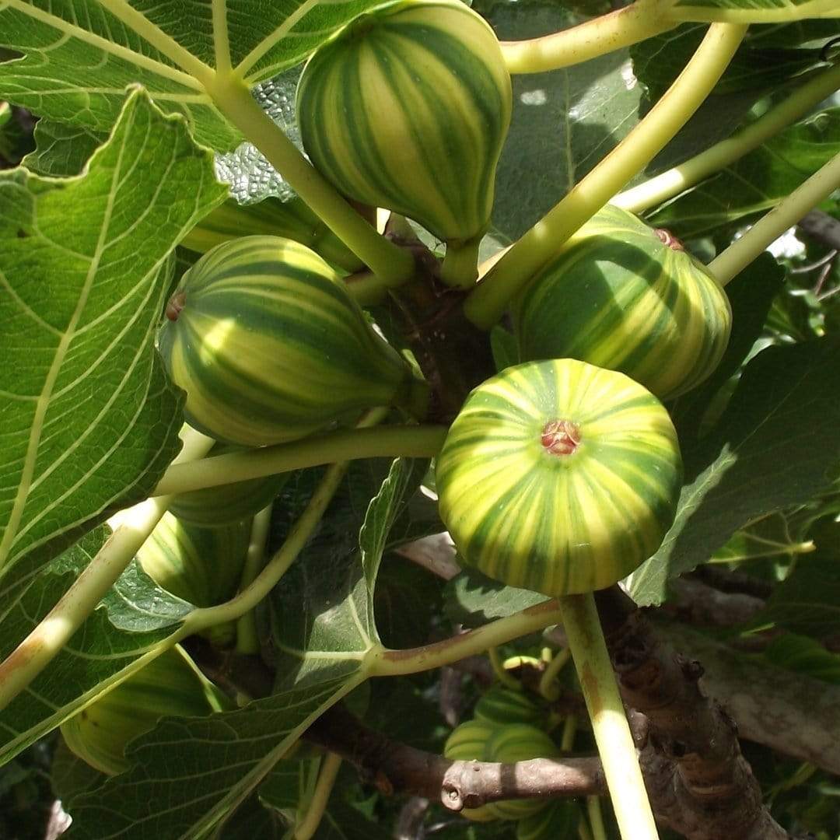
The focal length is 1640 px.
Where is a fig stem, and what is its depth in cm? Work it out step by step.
Position in the image: (605, 177)
Edge pixels: (471, 321), (746, 29)
Size in the image = sqrt((746 - 471)**2 + (321 - 29)**2) = 401 px
True size ~ 8.1 cm
Distance from the camera = focal length * true size / size in the image = 1640 * 8.1 / 401 = 33.1 cm
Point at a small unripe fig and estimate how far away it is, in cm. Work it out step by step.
Position in the image: (274, 347)
Edge pixels: (169, 304), (423, 402)
Size in the image = sqrt((423 - 169)**2 + (402 - 304)**2) = 272 px
True size ~ 5.4 cm
Distance from the camera = focal length * true size / size in the image = 1640 * 5.4 / 272 = 32.6 cm
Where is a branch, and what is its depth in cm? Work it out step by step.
Position in the image: (449, 774)
Edge pixels: (303, 736), (600, 794)
Size in the image = sqrt((600 - 303)**2 + (794 - 736)**2) = 303 px
True size ~ 7.7 cm
Distance from the camera = focal length * true size / size in the image = 1640 * 7.7 / 303 = 41.7 cm
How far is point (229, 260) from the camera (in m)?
0.328
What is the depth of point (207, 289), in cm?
32.6
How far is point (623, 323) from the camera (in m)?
0.335
